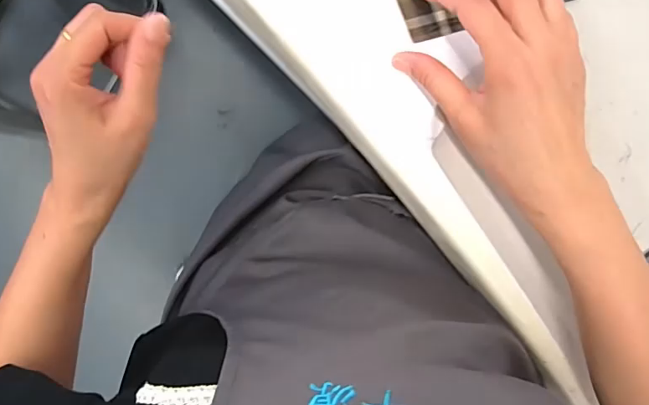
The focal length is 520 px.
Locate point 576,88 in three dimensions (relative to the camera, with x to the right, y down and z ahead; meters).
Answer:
(0.138, -0.062, 0.253)

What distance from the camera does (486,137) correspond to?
0.259 m

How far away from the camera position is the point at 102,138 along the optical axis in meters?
0.256

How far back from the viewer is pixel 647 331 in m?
0.254

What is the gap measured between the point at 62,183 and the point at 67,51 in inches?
3.12

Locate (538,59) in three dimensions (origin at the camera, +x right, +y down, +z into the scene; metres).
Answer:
(0.107, -0.071, 0.235)

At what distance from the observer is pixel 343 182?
1.628ft

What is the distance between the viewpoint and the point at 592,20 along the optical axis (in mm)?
318

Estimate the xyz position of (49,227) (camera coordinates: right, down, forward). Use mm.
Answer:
(-164, 15, 278)

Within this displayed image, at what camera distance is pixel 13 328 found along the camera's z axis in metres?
0.280

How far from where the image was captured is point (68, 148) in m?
0.257

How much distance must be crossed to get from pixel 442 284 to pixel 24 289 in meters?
0.274

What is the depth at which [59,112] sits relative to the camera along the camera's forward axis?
0.799ft

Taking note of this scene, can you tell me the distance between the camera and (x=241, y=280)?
368 mm
